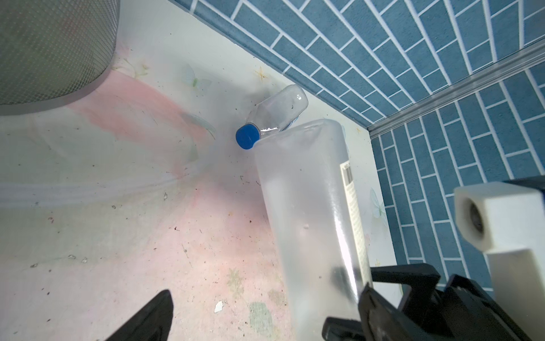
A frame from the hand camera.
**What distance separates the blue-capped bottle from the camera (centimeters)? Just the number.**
29.0

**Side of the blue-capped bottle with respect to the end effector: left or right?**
right

